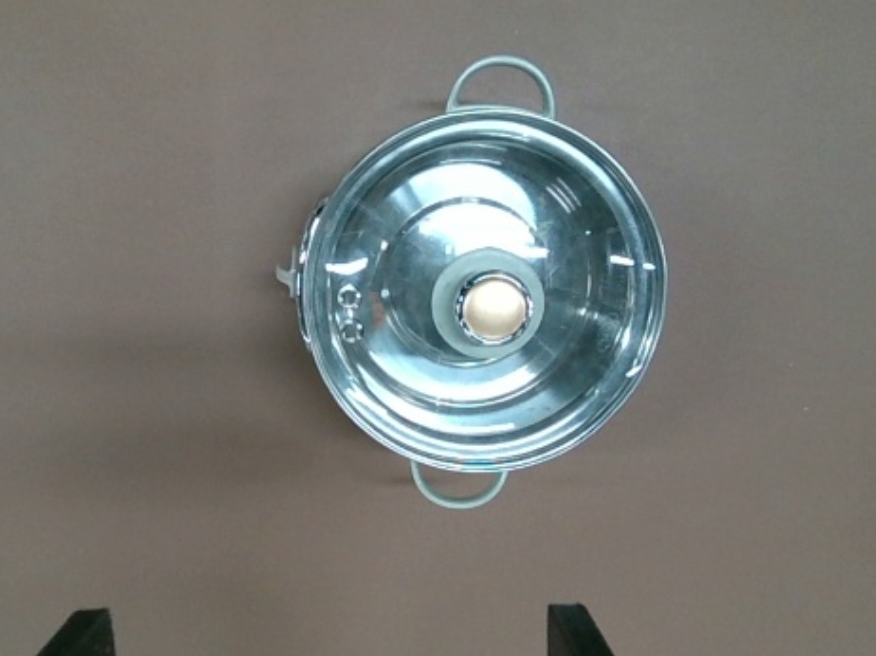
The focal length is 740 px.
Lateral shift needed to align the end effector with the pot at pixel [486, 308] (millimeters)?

It comes to 76mm right.

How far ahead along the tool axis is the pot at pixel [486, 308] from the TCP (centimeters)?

Approx. 27.8cm.

